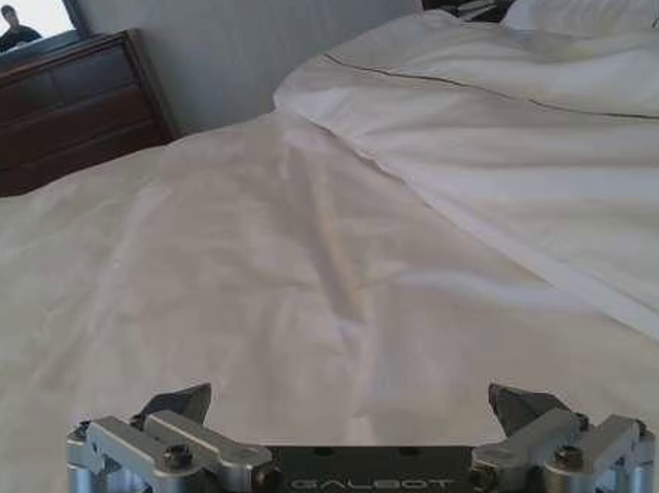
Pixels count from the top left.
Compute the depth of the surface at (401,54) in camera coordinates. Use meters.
1.166 m.
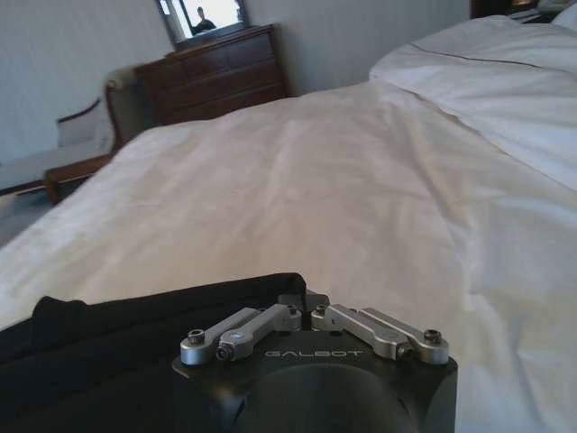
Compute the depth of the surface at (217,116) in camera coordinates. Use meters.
2.876 m.
